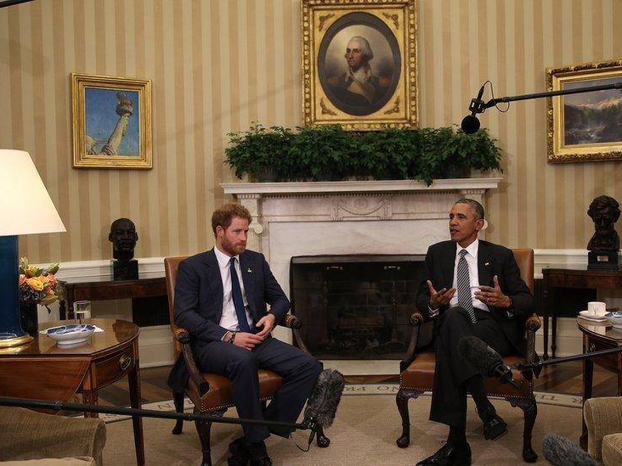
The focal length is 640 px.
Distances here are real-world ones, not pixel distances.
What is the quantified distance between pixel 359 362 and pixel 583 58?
3.36 metres

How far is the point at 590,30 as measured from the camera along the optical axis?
551 cm

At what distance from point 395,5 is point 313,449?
406 cm

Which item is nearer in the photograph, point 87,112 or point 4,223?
point 4,223

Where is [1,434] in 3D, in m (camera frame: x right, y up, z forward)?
(-1.13, -0.74, 2.41)

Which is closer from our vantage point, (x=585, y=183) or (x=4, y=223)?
(x=4, y=223)

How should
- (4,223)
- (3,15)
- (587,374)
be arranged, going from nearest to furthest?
(4,223) < (587,374) < (3,15)

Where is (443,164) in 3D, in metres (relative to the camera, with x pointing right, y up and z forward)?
(1.16, 0.60, 5.49)

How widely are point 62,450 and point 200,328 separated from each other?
3.92 ft

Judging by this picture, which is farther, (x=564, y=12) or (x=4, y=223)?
(x=564, y=12)

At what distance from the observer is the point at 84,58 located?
573 centimetres

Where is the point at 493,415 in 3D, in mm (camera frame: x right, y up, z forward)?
(963, -966, 3303)

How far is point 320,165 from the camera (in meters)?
5.50

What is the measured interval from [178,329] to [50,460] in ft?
4.42

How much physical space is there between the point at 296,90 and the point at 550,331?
10.7ft

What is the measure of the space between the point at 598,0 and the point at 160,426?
5012 millimetres

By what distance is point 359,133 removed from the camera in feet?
19.4

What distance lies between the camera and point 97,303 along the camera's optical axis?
579 cm

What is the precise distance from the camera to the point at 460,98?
5.83 m

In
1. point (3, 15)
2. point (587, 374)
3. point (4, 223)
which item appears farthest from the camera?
point (3, 15)

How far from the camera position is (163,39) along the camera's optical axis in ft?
19.4

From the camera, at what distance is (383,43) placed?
231 inches

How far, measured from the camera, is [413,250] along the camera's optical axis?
18.8 feet
